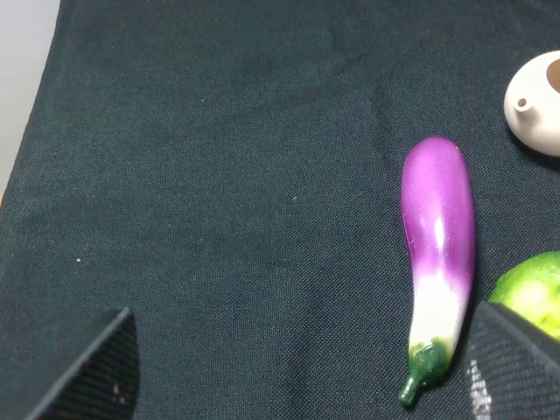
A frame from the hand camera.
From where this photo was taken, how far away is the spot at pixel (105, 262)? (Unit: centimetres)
39.7 cm.
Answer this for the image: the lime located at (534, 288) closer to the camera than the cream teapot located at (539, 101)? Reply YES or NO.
YES.
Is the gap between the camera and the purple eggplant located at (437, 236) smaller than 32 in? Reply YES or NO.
YES.
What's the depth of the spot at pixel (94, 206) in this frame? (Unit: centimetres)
42.2 cm.
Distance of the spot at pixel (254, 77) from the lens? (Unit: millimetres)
493 mm.
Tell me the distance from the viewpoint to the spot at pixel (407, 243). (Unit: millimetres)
400 mm.
